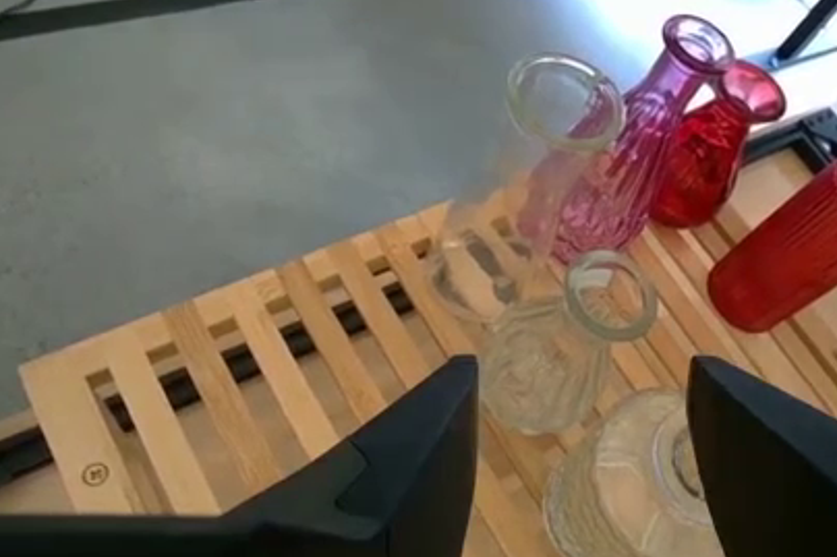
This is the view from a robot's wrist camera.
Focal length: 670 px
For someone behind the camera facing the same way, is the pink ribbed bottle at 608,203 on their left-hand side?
No
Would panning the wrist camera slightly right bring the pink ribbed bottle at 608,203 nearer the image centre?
Yes
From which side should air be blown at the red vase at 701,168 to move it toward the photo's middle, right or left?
Right
